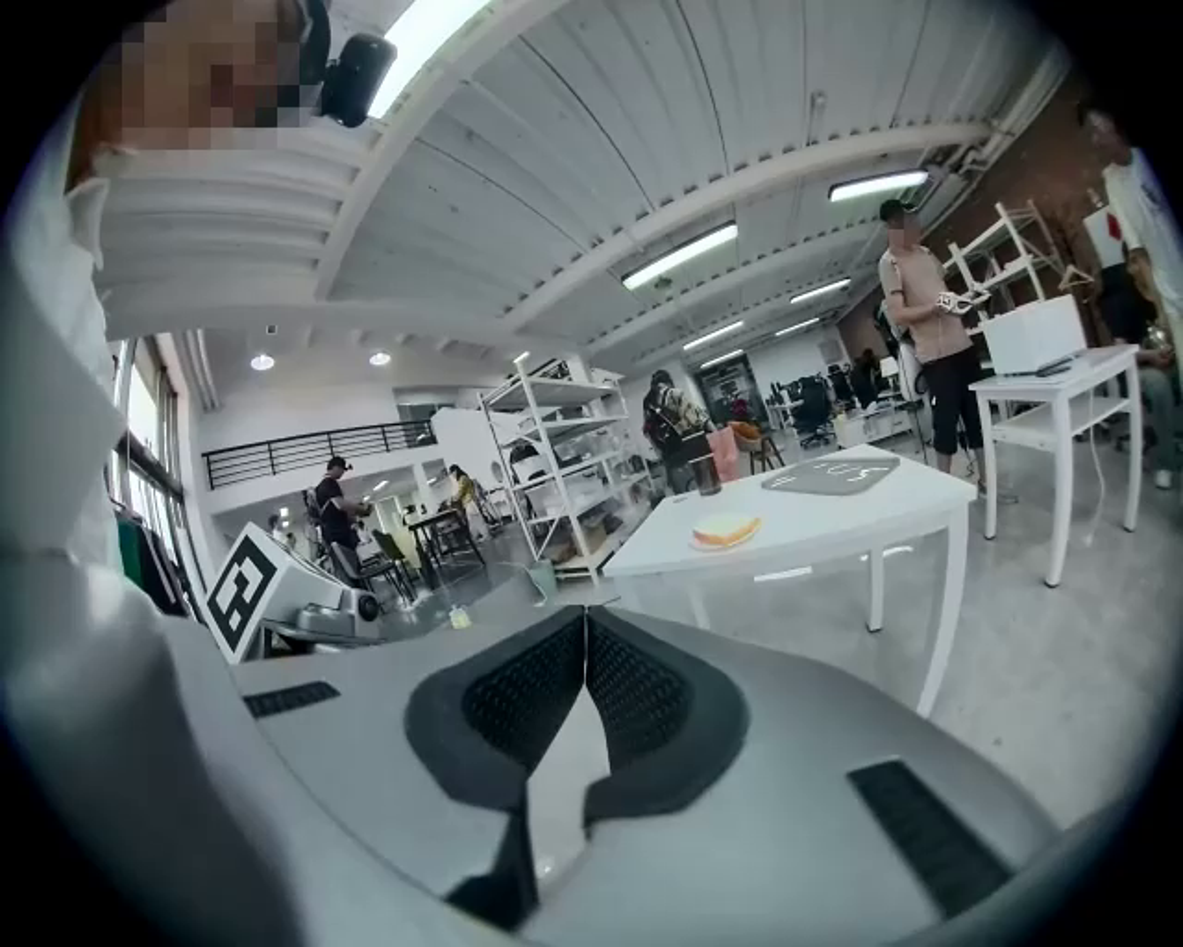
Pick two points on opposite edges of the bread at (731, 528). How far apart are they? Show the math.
Real size ≈ 14.3 cm
Opposite edges: (693, 533), (758, 526)
Size in pixels = √((758 − 693)² + (533 − 526)²) = 65 px
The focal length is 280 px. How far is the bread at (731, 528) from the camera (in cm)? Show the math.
Depth = focal length × real size ÷ size in pixels = 280 × 14.3 ÷ 65 = 61.6 cm
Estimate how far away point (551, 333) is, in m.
4.00
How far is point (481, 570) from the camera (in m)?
2.88
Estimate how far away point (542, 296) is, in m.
2.72
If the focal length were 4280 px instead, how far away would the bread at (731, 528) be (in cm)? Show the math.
Depth = focal length × real size ÷ size in pixels = 4280 × 14.3 ÷ 65 = 941.6 cm
